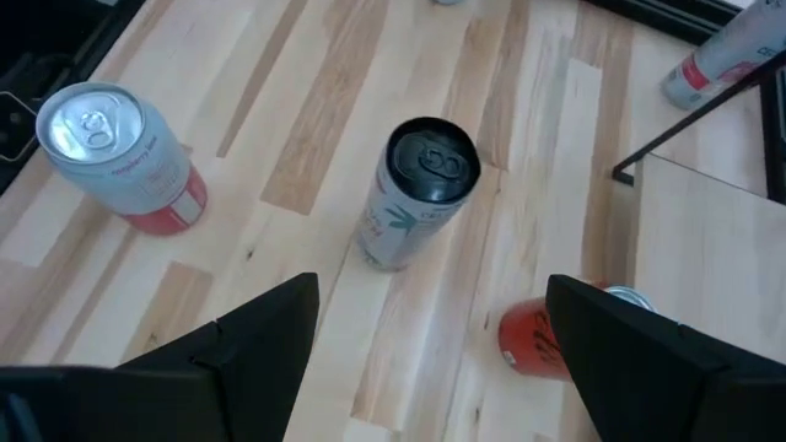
Looking through the camera, which side of the red can near <528, 339> does the silver-topped can near <117, 155> sit on, left or right?
Answer: left
To move the view from the red can near <528, 339> over to the silver-topped can near <117, 155>, should the frame pan right or left?
Answer: left
If the image were displayed upside down on a monitor, which of the silver-topped can near <117, 155> or the red can near <528, 339> would a viewer see further up the screen?
Answer: the red can
